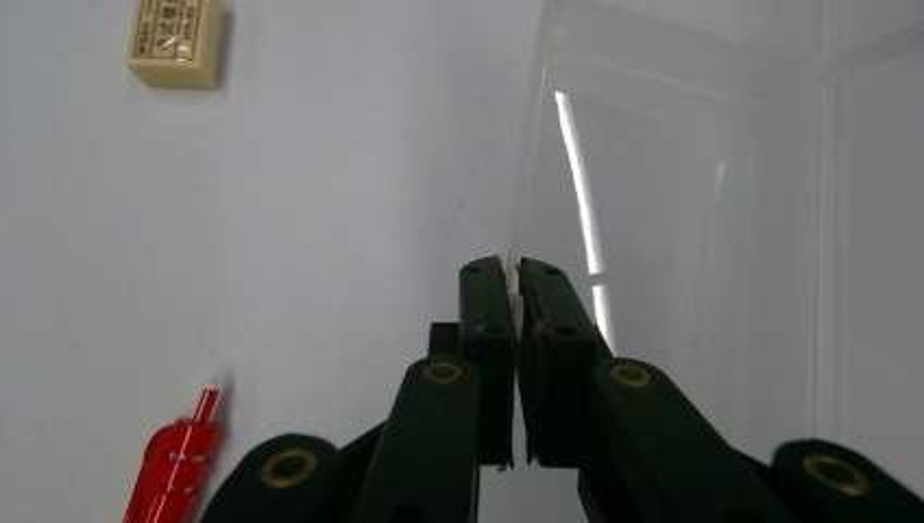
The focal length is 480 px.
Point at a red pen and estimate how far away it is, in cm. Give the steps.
Position in the image: (184, 441)
Endpoints: (149, 444), (207, 465)
Size in the image = √((207 - 149)² + (465 - 444)²) = 62 px
Actual size ≈ 1.6 cm
Depth = focal length × actual size / size in the image = 480 × 1.6 / 62 = 12.4 cm
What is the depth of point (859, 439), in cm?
10.3
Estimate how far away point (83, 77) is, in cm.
15.5
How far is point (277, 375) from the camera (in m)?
0.14
